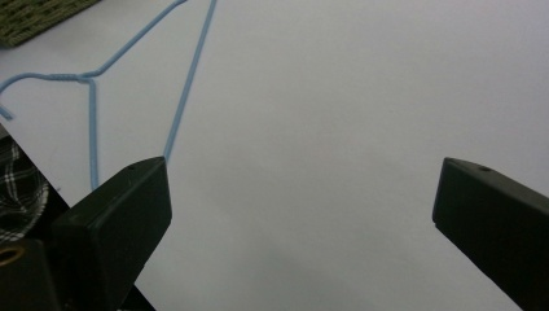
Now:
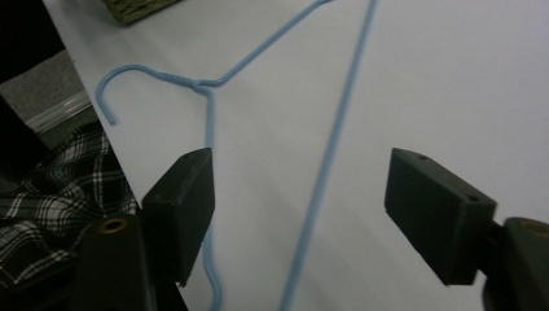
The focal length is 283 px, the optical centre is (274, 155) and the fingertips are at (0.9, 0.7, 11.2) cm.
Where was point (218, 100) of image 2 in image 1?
[99, 86]
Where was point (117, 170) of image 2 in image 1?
[28, 168]
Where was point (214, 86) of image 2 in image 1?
[95, 75]
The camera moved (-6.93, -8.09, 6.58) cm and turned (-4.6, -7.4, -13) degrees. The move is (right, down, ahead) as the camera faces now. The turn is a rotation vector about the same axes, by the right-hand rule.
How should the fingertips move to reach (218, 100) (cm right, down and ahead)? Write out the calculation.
Same point in image 1: (99, 86)
Lens distortion: small
Without the rotation = (99, 86) rotated by (4.6, 7.4, 13) degrees = (163, 34)
Shift in y = 34 - 100 = -66 px
Pixels from centre = 34 - 155 = -121 px
Depth = (focal length × move down - pixels from centre × move ahead) / shift = (283 × (-8.09) - (-121) × 6.58) / (-66) = (-2289.47 - (-796.18)) / (-66) = -1493.29 / (-66) = 22.6 cm
Right of the camera = (x - centre x) × depth / focal length = (218 - 274) × 22.6 / 283 = -4.5 cm
Down from the camera = (y - centre y) × depth / focal length = (100 - 155) × 22.6 / 283 = -4.4 cm
From the fingertips = (right, down, depth) - fingertips = (-4.5, -4.4, 22.6) - (0.9, 0.7, 11.2) = (-5.4, -5.1, 11.4) cm
Between the fingers? no
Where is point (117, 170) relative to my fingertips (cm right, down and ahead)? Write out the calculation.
Same point in image 1: (28, 168)
Lens distortion: small
Without the rotation = (28, 168) rotated by (4.6, 7.4, 13) degrees = (90, 98)
Shift in y = 98 - 170 = -72 px
Pixels from centre = 98 - 155 = -57 px
Depth = (focal length × move down - pixels from centre × move ahead) / shift = (283 × (-8.09) - (-57) × 6.58) / (-72) = (-2289.47 - (-375.06)) / (-72) = -1914.41 / (-72) = 26.6 cm
Right of the camera = (x - centre x) × depth / focal length = (117 - 274) × 26.6 / 283 = -14.8 cm
Down from the camera = (y - centre y) × depth / focal length = (170 - 155) × 26.6 / 283 = 1.4 cm
From the fingertips = (right, down, depth) - fingertips = (-14.8, 1.4, 26.6) - (0.9, 0.7, 11.2) = (-15.7, 0.7, 15.4) cm
Between the fingers? no
